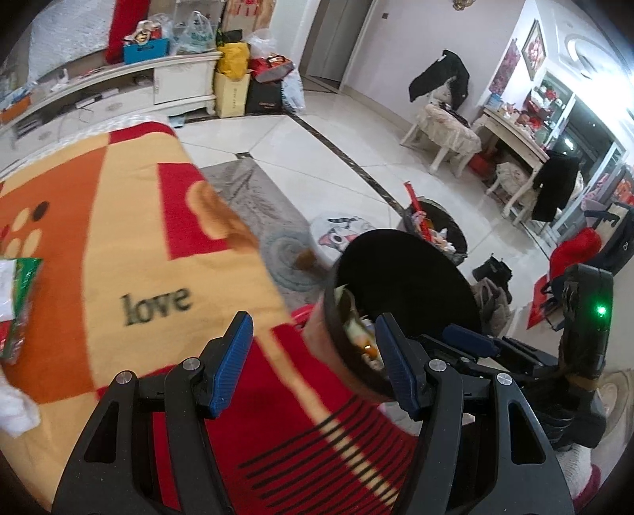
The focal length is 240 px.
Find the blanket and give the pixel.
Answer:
(119, 246)

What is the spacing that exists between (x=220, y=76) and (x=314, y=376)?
5.873 feet

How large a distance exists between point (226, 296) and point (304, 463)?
132mm

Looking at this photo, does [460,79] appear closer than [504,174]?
Yes

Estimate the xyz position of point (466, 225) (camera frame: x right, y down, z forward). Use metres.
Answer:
(1.074, -0.241, 1.471)

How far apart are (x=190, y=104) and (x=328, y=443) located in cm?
179.8

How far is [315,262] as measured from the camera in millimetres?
877

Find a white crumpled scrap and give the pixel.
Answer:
(14, 408)

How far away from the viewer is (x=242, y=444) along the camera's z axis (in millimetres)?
114

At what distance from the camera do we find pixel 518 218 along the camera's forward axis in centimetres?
185.4

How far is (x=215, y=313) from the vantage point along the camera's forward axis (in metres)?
0.163

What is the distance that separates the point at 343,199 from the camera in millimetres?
1226

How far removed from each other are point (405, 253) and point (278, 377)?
0.777ft

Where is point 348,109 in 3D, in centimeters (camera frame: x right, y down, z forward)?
(39.2, -168.6, 235.5)

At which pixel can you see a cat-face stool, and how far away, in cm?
[341, 234], 76.1 cm

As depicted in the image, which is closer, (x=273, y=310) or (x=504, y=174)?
(x=273, y=310)

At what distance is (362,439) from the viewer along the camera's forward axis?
5.32 inches

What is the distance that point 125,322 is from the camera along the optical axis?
135mm

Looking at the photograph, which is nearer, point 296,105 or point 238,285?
point 238,285

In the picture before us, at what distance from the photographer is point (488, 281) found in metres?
0.994

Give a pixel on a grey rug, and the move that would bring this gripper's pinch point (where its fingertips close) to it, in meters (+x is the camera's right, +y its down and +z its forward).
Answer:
(258, 198), offset (-0.251, -0.310, 0.923)
